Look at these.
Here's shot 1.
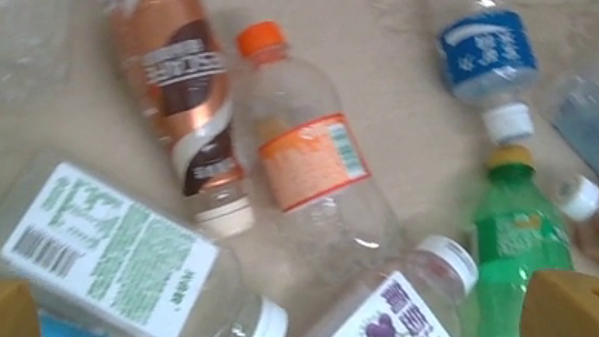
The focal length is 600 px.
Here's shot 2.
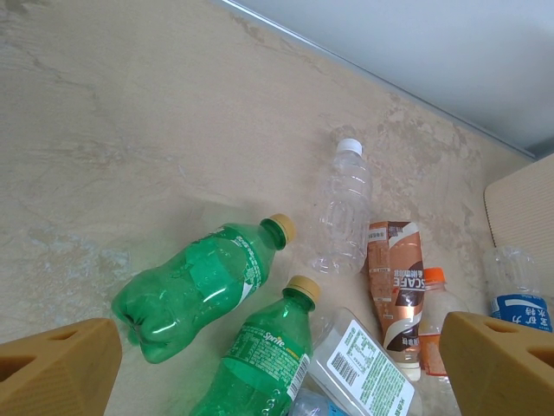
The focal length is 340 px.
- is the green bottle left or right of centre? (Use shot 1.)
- right
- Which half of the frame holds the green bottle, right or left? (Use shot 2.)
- left
